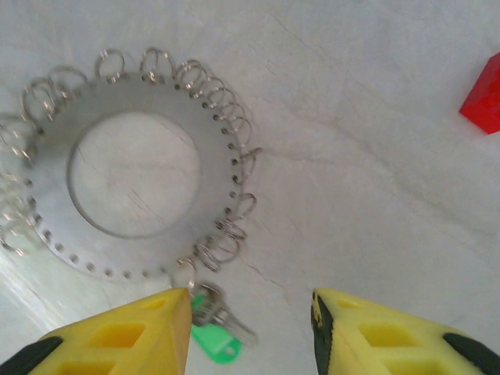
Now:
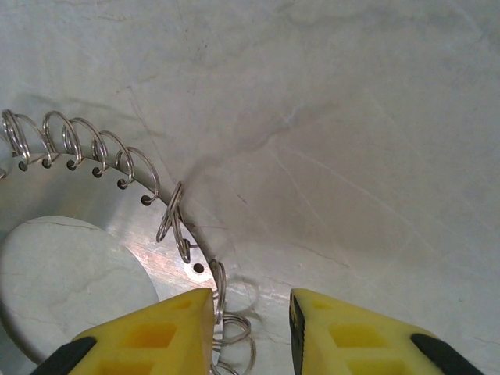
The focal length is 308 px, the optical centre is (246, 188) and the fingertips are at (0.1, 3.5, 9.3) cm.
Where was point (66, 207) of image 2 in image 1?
[179, 121]
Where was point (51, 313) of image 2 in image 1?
[109, 170]
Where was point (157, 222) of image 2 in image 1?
[227, 160]
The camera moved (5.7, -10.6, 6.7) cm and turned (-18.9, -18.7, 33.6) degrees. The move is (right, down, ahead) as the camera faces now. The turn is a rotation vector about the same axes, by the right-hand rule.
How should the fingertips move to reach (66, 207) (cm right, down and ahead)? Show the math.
In image 1: (179, 121)
Lens distortion: small
Corrected for the turn = (179, 121) rotated by (18.9, 18.7, -33.6) degrees = (215, 38)
Shift in y = 38 - 207 = -169 px
Pixels from centre = 38 - 188 = -150 px
Depth = (focal length * move down - pixels from centre * move ahead) / shift = (308 * (-10.6) - (-150) * 6.7) / (-169) = (-3264.8 - (-1005)) / (-169) = -2259.8 / (-169) = 13.4 cm
Right of the camera = (x - centre x) * depth / focal length = (66 - 246) * 13.4 / 308 = -7.8 cm
Down from the camera = (y - centre y) * depth / focal length = (207 - 188) * 13.4 / 308 = 0.8 cm
From the fingertips = (right, down, depth) - fingertips = (-7.8, 0.8, 13.4) - (0.1, 3.5, 9.3) = (-7.9, -2.7, 4.1) cm
Would closing now pinch that exact spot? no
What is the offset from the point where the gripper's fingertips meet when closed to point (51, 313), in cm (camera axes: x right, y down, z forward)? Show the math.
In image 1: (109, 170)
Lens distortion: small
Corrected for the turn = (109, 170) rotated by (18.9, 18.7, -33.6) degrees = (194, 123)
Shift in y = 123 - 313 = -190 px
Pixels from centre = 123 - 188 = -65 px
Depth = (focal length * move down - pixels from centre * move ahead) / shift = (308 * (-10.6) - (-65) * 6.7) / (-190) = (-3264.8 - (-435.5)) / (-190) = -2829.3 / (-190) = 14.9 cm
Right of the camera ≈ -9.6 cm
Down from the camera ≈ 6.1 cm
From the fingertips = (right, down, depth) - fingertips = (-9.6, 6.1, 14.9) - (0.1, 3.5, 9.3) = (-9.7, 2.6, 5.6) cm
Would closing now pinch that exact spot? no
